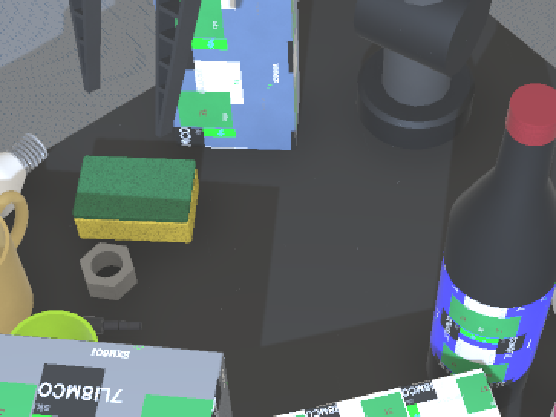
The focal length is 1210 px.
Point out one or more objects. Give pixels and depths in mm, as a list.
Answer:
- nut [103,259]: 960 mm

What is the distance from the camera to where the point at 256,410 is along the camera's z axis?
889 millimetres

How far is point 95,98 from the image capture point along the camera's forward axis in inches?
84.94

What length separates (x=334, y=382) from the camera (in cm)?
90.0

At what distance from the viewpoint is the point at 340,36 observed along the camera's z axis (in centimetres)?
110.7
